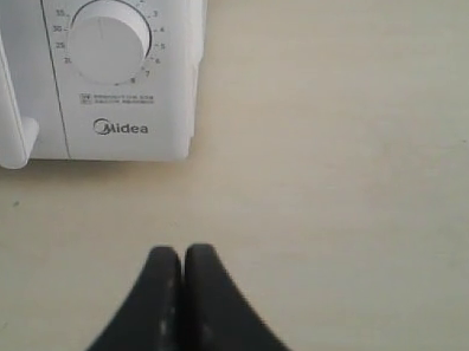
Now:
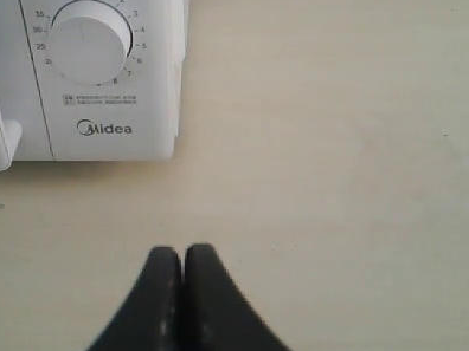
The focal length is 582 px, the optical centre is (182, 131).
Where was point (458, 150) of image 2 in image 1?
out of view
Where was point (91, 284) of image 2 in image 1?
[106, 283]
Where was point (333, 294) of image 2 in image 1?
[348, 299]
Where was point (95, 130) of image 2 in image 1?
[111, 129]
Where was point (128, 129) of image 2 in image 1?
[144, 129]
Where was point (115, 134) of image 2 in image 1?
[131, 133]
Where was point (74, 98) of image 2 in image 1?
[91, 97]
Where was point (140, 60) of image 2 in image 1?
[158, 61]
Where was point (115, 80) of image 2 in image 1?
[133, 80]
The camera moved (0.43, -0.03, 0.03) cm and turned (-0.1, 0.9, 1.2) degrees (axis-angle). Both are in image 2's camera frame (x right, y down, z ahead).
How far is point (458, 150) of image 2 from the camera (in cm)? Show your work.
In image 1: out of view, so can't triangulate
Depth by eye ~ 40.6 cm
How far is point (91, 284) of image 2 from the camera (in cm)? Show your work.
In image 1: (106, 283)
Lens distortion: small
Corrected for the turn = (106, 283) rotated by (0.1, -0.9, -1.2) degrees = (100, 284)
Shift in x = 100 - 91 = 9 px, too small to triangulate
Depth by eye ~ 32.7 cm
